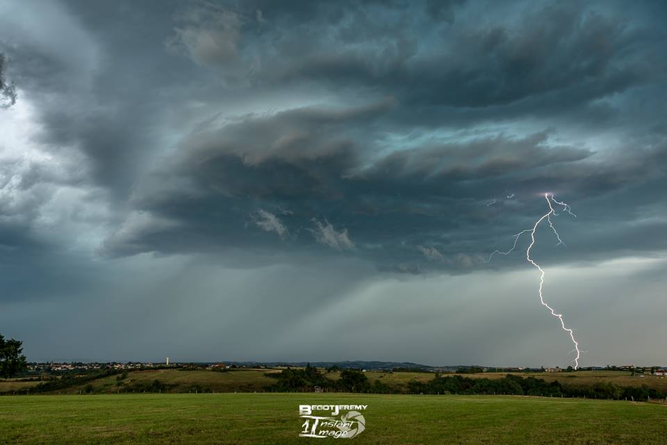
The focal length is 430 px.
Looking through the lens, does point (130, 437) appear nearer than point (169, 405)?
Yes

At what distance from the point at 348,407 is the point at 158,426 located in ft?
75.8

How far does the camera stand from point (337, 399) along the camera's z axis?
7512 centimetres

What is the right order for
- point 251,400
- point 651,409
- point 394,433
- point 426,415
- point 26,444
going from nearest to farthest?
point 26,444 < point 394,433 < point 426,415 < point 651,409 < point 251,400

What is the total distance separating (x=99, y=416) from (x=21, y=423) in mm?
8113

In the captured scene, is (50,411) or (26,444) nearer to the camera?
(26,444)

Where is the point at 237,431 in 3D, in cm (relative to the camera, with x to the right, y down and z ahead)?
(-729, 1594, 3306)

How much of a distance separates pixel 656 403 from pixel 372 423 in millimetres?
68802

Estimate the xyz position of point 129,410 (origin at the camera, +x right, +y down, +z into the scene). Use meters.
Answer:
(-24.22, 22.32, 51.44)

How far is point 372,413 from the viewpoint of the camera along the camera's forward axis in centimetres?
4916

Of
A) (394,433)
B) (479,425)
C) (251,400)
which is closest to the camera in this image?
(394,433)

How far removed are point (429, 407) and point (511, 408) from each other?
447 inches

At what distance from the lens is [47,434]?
103 feet

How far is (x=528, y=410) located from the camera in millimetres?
56688

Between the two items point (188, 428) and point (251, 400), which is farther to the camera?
point (251, 400)

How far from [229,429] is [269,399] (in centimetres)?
4541

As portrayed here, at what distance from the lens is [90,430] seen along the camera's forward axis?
3388 centimetres

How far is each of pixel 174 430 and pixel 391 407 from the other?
34.6 m

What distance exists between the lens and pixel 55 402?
6975cm

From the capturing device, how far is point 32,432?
107ft

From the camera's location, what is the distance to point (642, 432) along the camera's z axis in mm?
36000

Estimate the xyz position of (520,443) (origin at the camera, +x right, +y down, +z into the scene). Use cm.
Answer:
(1313, 1552, 3047)

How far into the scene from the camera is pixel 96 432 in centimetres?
3272
